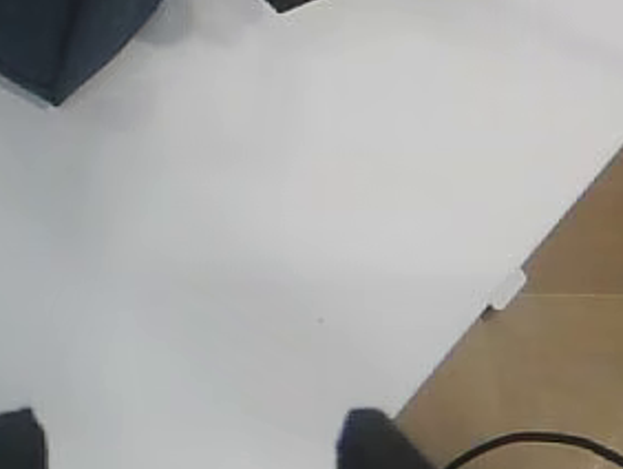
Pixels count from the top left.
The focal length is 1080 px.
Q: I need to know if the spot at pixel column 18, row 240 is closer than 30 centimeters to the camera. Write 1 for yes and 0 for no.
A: 0
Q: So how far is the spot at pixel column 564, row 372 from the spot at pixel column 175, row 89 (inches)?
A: Approx. 35.9 inches.
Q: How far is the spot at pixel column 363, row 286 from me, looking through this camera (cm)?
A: Approx. 42.0 centimeters.
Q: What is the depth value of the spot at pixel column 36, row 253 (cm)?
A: Approx. 39.8 centimeters.
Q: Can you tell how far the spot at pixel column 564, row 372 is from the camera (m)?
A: Approx. 1.265 meters.
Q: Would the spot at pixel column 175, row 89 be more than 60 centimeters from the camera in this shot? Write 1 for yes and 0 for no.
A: 0
